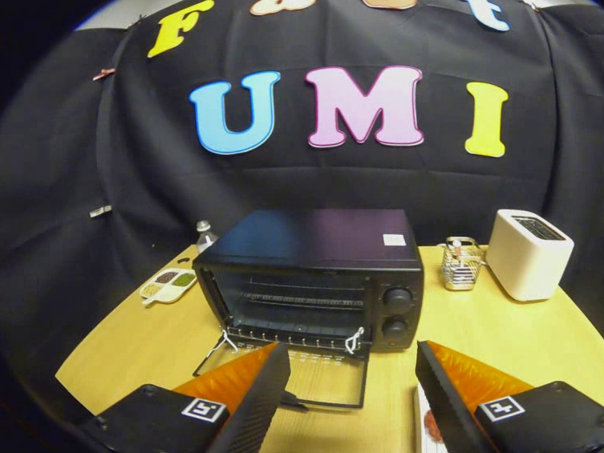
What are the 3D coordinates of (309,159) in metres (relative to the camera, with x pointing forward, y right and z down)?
(0.803, 0.017, -0.242)

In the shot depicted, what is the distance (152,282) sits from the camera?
2.116ft

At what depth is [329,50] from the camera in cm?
64.5

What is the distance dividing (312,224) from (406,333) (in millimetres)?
257

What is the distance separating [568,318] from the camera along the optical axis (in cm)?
27.3

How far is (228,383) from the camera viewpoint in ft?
0.306

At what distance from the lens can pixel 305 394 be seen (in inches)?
11.99

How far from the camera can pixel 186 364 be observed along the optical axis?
1.227 ft

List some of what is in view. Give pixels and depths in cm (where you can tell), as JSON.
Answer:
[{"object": "toaster oven", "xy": [313, 279]}, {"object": "white toaster", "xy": [528, 253], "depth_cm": 34.5}, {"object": "condiment tray", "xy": [169, 285], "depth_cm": 61.2}]

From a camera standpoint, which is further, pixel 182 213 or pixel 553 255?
pixel 182 213

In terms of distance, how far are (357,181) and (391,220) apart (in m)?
0.398

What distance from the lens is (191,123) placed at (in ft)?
2.657

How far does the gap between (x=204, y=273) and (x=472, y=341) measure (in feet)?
1.483

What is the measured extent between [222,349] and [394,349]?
294 mm

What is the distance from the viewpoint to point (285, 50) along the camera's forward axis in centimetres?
66.5

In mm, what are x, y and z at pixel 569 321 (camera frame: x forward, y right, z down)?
(266, 495, 204)

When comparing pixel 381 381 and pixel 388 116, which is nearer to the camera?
pixel 381 381

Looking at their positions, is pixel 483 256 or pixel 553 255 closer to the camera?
pixel 553 255
